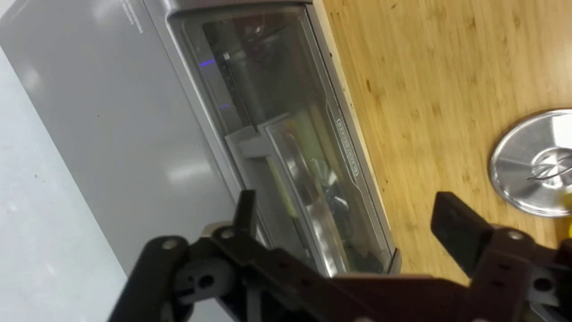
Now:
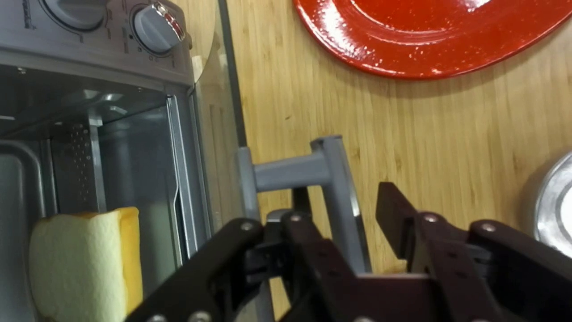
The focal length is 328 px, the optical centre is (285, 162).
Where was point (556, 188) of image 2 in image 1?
out of view
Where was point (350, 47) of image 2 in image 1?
out of view
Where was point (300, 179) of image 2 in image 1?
moved
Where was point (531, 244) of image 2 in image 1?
on the gripper
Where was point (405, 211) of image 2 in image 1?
on the gripper
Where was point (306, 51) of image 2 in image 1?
out of view
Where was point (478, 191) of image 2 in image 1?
out of view
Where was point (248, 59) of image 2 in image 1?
out of view
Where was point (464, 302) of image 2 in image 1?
on the gripper
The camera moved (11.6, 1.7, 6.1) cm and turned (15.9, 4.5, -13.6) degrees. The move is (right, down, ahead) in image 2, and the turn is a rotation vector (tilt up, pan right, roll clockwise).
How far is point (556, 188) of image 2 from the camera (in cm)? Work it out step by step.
In image 1: out of view, so can't triangulate
Depth ≈ 21.4 cm
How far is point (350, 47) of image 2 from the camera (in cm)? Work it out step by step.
In image 1: out of view, so can't triangulate
Depth ≈ 30.6 cm
